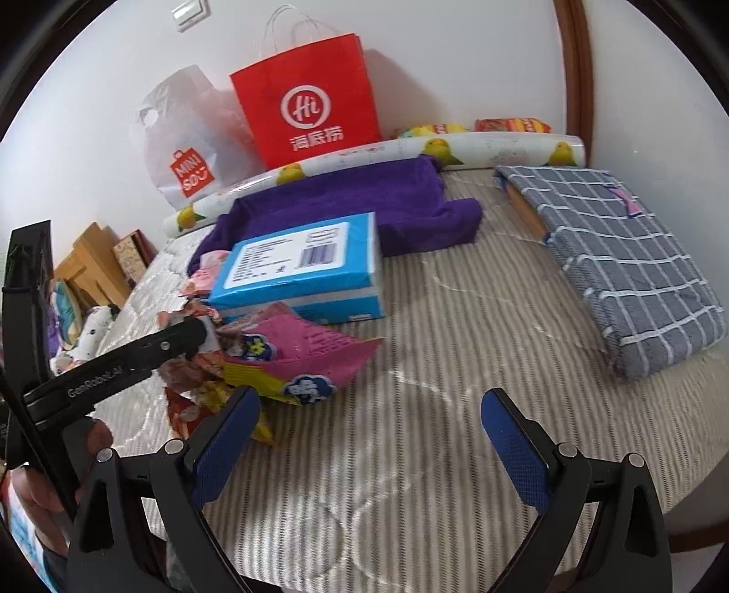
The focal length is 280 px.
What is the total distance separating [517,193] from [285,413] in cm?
36.4

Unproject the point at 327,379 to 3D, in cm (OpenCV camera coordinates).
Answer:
(-2.7, 4.4, 17.3)

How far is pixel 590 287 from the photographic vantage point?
189 millimetres

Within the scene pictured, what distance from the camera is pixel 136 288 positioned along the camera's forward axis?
418 millimetres

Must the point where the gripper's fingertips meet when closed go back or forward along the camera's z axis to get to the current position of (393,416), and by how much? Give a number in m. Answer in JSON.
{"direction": "forward", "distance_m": 0.057}

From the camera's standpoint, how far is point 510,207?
0.330 metres

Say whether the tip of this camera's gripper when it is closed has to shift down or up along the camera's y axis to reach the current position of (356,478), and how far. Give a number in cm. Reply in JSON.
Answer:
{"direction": "down", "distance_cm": 7.4}

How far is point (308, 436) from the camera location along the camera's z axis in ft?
0.613

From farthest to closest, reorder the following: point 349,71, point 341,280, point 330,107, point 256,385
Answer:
point 330,107, point 349,71, point 341,280, point 256,385

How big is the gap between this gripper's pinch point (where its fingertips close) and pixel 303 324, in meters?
0.069

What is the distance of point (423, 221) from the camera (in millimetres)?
268

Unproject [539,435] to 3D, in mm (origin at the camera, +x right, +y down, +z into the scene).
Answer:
(55, 40, 72)

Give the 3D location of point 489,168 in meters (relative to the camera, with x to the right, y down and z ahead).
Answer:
(0.212, -0.252, 0.420)

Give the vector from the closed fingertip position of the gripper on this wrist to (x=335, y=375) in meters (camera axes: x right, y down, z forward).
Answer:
(-0.023, 0.005, 0.047)

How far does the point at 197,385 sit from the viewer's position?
0.557 feet

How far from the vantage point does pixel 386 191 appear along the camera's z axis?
15.69 inches

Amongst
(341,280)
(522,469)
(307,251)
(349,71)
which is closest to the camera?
(522,469)

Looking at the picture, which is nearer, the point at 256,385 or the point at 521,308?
the point at 256,385

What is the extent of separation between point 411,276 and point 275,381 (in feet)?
0.552

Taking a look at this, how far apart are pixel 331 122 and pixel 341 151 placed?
65mm

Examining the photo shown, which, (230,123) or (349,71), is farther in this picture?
(230,123)

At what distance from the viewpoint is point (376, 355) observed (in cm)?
22.2

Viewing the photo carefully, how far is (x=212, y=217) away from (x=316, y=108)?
11.42 inches

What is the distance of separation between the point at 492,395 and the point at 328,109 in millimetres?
485

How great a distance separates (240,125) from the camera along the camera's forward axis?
435mm

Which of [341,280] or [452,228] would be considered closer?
[341,280]

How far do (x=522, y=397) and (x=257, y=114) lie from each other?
55.6cm
